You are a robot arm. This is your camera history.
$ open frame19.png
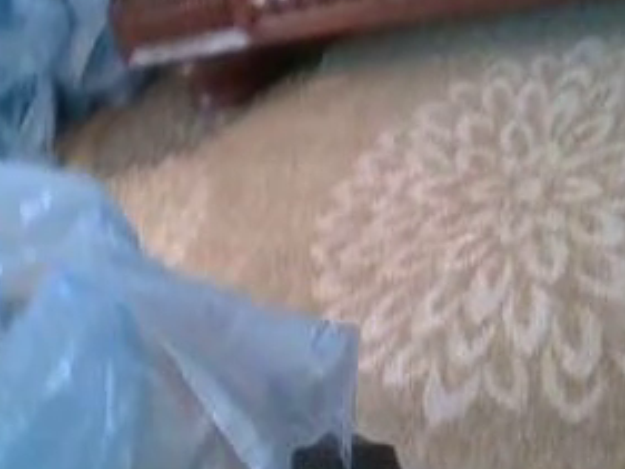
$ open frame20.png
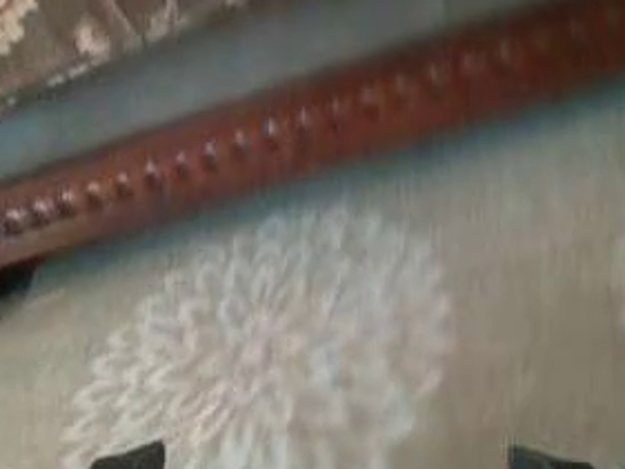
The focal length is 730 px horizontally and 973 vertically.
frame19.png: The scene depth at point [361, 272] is 70.8 centimeters.
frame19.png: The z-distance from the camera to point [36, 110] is 122.8 centimeters.
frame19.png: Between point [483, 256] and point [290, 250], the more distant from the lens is point [290, 250].
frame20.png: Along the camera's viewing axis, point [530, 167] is 88.8 centimeters out.
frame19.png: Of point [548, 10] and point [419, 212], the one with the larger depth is point [548, 10].
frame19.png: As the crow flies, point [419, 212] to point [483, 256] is 10.0 centimeters.
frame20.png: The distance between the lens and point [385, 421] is 68.8 centimeters.
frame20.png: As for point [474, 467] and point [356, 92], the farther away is point [356, 92].
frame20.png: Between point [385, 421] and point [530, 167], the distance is 33.9 centimeters.
